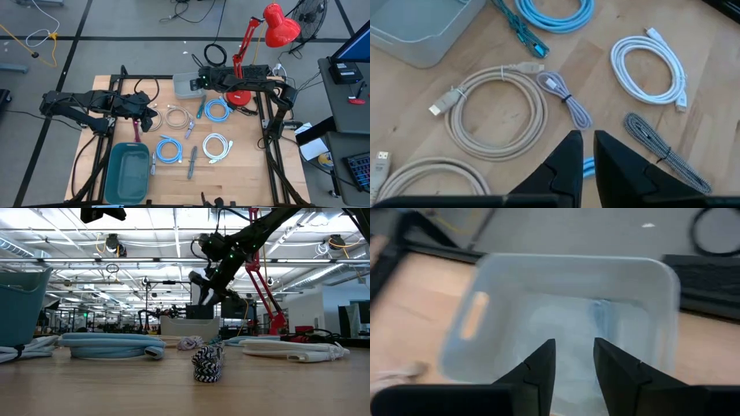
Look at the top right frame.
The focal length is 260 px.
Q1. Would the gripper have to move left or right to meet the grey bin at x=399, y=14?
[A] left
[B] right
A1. A

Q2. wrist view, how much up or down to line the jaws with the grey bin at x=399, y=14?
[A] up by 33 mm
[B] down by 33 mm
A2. A

